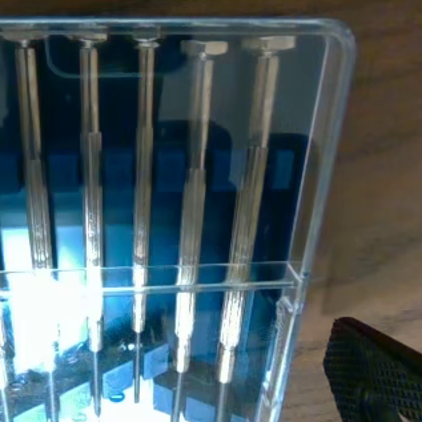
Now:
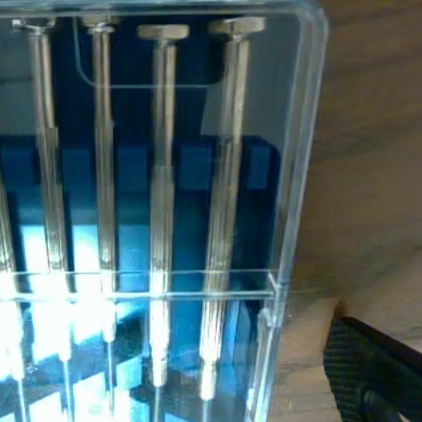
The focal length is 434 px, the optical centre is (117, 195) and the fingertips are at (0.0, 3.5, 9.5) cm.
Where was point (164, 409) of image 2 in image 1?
[186, 394]
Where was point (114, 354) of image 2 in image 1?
[142, 344]
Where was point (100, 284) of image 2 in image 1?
[132, 278]
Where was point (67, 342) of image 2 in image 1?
[98, 334]
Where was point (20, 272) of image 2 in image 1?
[55, 269]
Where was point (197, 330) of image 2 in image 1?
[218, 319]
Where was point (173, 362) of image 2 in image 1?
[194, 350]
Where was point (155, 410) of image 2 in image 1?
[176, 395]
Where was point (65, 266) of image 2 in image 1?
[101, 263]
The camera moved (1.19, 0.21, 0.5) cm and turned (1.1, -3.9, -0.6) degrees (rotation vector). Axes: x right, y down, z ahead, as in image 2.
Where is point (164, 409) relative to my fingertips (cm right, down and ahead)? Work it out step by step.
Same point in image 1: (186, 394)
Lens distortion: small
With the camera's turn undone = (186, 394) rotated by (-1.1, 3.9, 0.6) degrees = (215, 408)
Disparity in x = 215 - 164 = 51 px
Pixels from centre = 215 - 117 = 98 px
Depth = (focal length * move right - pixels from centre * move ahead) / disparity = (434 * 1.19 - 98 * 0.5) / 51 = (516.46 - 49) / 51 = 467.46 / 51 = 9.2 cm
Right of the camera = (x - centre x) * depth / focal length = (164 - 117) * 9.2 / 434 = 1.0 cm
Down from the camera = (y - centre y) * depth / focal length = (409 - 195) * 9.2 / 434 = 4.5 cm
From the fingertips = (right, down, depth) - fingertips = (1.0, 4.5, 9.2) - (0.0, 3.5, 9.5) = (1.0, 1.0, -0.3) cm
Between the fingers? yes
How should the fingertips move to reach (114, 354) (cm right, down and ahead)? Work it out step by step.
Same point in image 1: (142, 344)
Lens distortion: small
With the camera's turn undone = (142, 344) rotated by (-1.1, 3.9, 0.6) degrees = (170, 355)
Disparity in x = 170 - 114 = 56 px
Pixels from centre = 170 - 117 = 53 px
Depth = (focal length * move right - pixels from centre * move ahead) / disparity = (434 * 1.19 - 53 * 0.5) / 56 = (516.46 - 26.5) / 56 = 489.96 / 56 = 8.7 cm
Right of the camera = (x - centre x) * depth / focal length = (114 - 117) * 8.7 / 434 = -0.1 cm
Down from the camera = (y - centre y) * depth / focal length = (354 - 195) * 8.7 / 434 = 3.2 cm
From the fingertips = (right, down, depth) - fingertips = (-0.1, 3.2, 8.7) - (0.0, 3.5, 9.5) = (-0.1, -0.3, -0.8) cm
Between the fingers? yes
